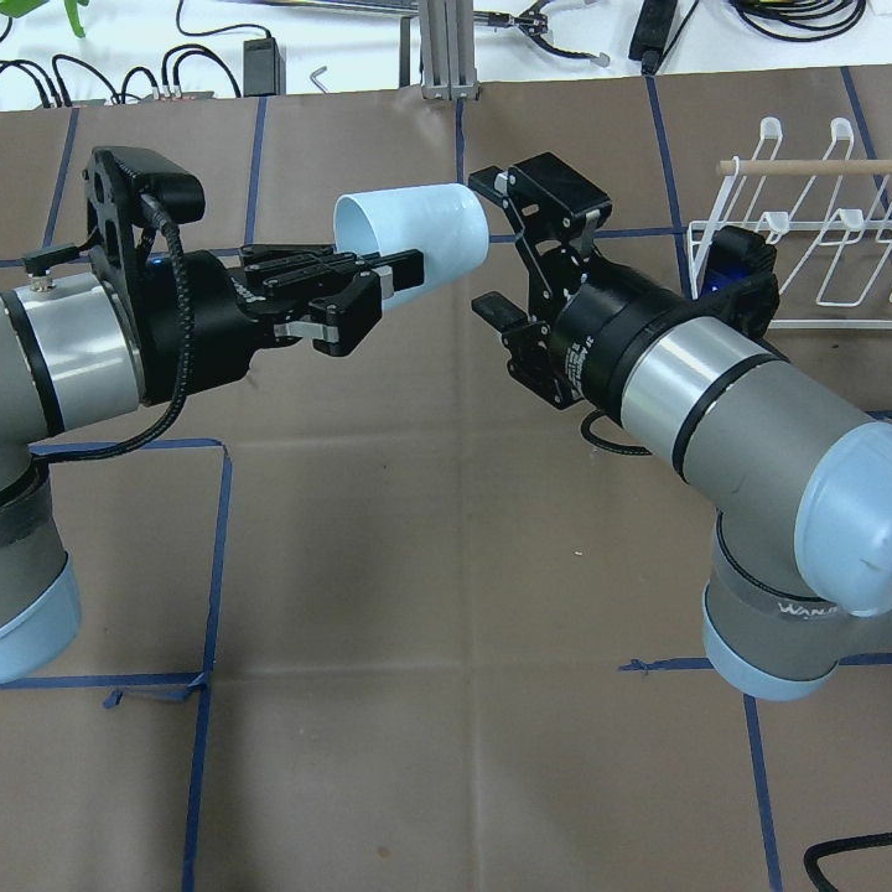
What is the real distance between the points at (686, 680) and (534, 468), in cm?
24.2
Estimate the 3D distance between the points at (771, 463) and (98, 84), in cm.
115.1
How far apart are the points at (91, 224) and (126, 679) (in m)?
0.503
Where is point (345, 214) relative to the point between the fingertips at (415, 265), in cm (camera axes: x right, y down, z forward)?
-4.8, -4.0, 3.1
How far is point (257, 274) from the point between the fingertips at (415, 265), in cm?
10.3
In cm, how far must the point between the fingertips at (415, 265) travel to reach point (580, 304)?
12.7
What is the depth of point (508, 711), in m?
0.768
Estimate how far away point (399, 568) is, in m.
0.829
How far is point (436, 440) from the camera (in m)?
0.884
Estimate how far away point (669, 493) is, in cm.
84.4
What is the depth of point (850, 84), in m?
1.045
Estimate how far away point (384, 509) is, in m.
0.859
